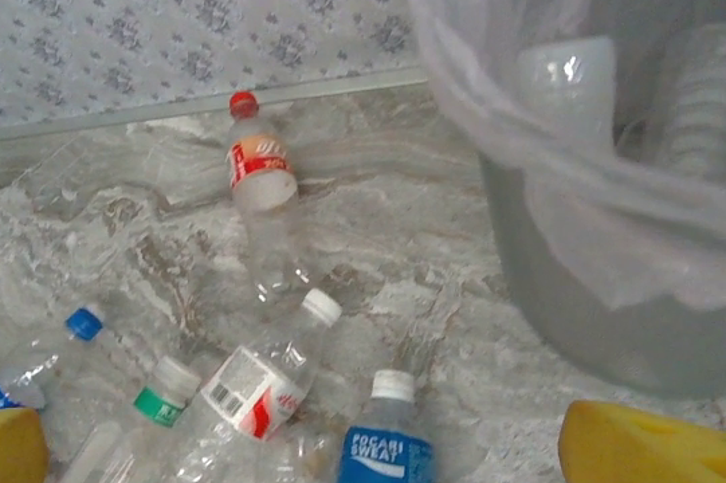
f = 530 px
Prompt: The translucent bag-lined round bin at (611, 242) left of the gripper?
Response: No

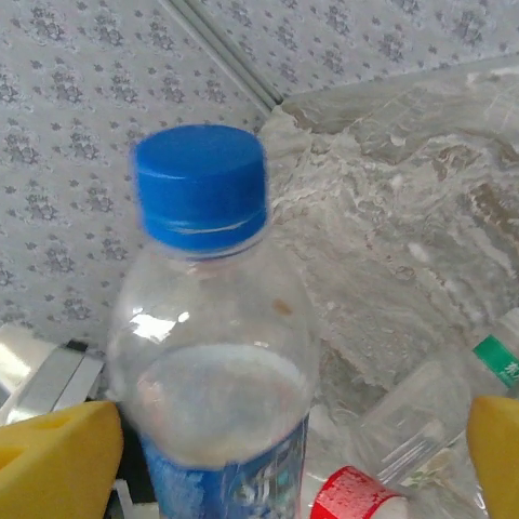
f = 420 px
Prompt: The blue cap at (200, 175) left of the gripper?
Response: Yes

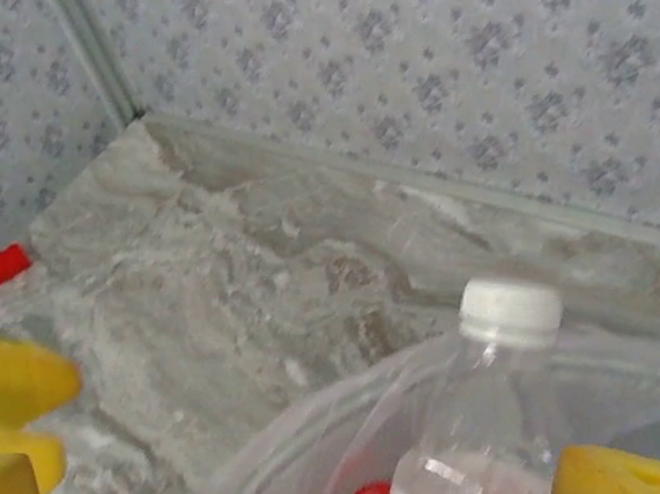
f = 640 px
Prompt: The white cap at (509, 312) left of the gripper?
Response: No

